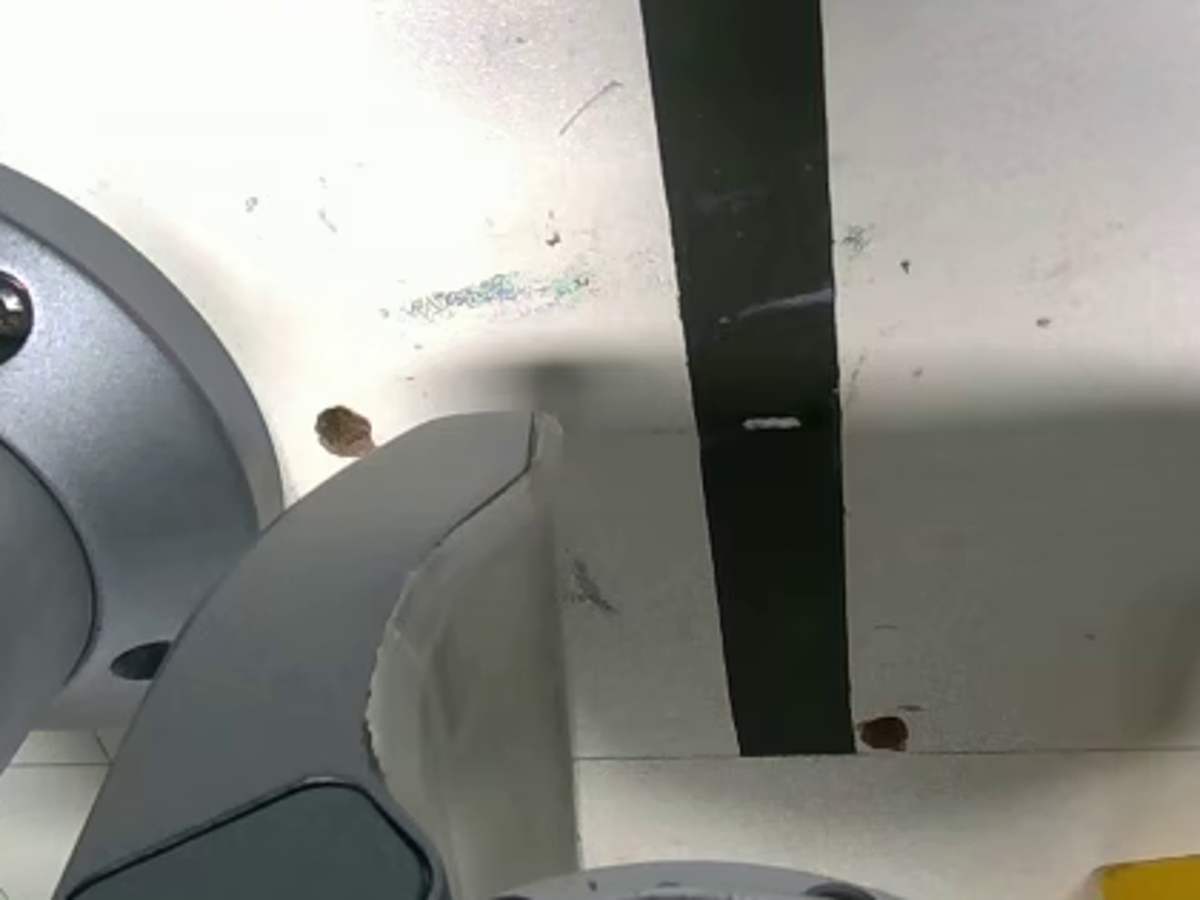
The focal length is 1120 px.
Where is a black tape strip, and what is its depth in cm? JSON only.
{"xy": [752, 267], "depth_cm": 14.4}
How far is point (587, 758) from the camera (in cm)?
20.3
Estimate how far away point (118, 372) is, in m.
0.150
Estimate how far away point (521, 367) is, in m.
0.157
